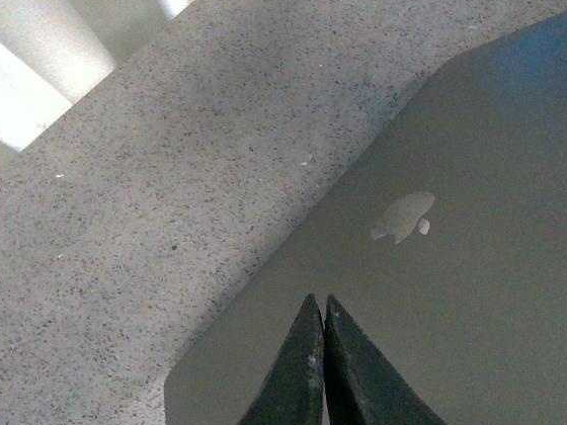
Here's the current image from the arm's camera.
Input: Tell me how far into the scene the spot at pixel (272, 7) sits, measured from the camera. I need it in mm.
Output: 358
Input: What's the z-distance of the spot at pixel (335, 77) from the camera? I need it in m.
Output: 0.326
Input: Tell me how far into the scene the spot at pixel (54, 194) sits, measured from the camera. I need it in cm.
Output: 31.8
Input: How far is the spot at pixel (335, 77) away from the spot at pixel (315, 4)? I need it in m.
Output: 0.078
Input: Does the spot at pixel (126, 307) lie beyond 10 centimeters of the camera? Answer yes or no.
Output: Yes.
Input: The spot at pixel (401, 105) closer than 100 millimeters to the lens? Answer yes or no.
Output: No.
